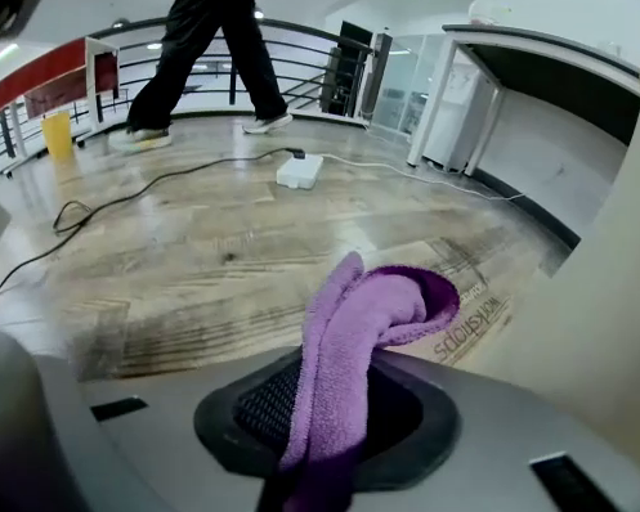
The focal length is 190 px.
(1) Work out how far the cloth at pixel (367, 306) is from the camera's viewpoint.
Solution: Approx. 8.9 cm
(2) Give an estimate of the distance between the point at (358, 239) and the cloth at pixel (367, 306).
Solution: Approx. 24.6 cm
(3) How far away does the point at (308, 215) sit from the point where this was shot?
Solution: Approx. 36.2 cm
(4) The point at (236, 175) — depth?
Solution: Approx. 46.3 cm
